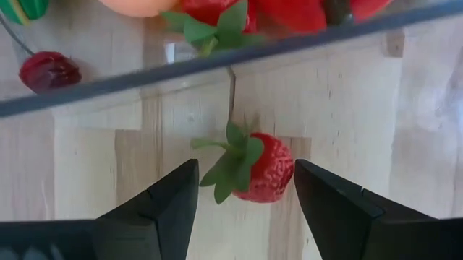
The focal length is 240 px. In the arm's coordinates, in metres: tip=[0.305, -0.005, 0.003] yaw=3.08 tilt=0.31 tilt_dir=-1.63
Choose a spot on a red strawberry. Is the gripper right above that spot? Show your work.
Red strawberry: pixel (257, 170)
Where the gripper would land: (253, 169)
Error right in the image ≈ 0.001 m
Error up in the image ≈ 0.002 m
Image right, in the arm's axes = (cos(yaw), sin(yaw)) = (cos(3.08), sin(3.08)) = (-0.998, 0.062)
Image up, in the arm's axes = (-sin(yaw), cos(yaw)) = (-0.062, -0.998)
Move = error right * image right + error up * image up = 0.001 * (-0.998, 0.062) + 0.002 * (-0.062, -0.998) = (-0.001, -0.002) m
New position = tip + move = (0.305, -0.005) + (-0.001, -0.002) = (0.304, -0.007) m
Distance to move = sqrt((-0.001)^2 + (-0.002)^2) = 0.002 m
Lined up (within 0.02 m)? 0.002 < 0.02, so yes
